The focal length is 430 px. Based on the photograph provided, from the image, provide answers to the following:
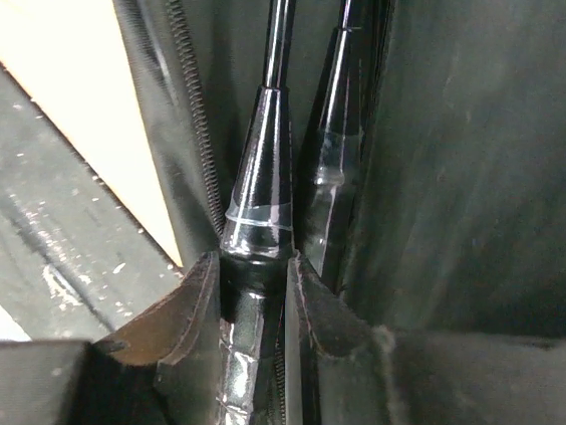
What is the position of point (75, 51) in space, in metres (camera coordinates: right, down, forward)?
(-0.104, -0.081, 0.208)

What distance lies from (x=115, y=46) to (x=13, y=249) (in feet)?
0.452

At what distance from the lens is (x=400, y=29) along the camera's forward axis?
0.180m

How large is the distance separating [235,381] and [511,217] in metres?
0.138

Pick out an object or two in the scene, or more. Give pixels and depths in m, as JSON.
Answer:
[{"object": "racket", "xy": [261, 195], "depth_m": 0.129}]

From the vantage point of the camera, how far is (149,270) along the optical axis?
0.237 m

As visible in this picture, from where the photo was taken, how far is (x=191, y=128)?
16.1 cm

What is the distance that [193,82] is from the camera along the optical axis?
14.9cm

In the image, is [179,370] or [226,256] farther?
[226,256]

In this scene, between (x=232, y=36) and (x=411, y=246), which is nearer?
(x=232, y=36)

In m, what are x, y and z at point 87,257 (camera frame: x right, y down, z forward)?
(-0.113, 0.026, 0.240)

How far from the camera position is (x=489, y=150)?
0.189 metres

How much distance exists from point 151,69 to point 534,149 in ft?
0.518

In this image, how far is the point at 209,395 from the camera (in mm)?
110

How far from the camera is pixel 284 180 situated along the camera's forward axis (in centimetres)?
13.0

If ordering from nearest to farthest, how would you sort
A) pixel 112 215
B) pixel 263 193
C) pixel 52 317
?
1. pixel 263 193
2. pixel 112 215
3. pixel 52 317

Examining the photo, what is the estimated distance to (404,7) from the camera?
17.7 centimetres
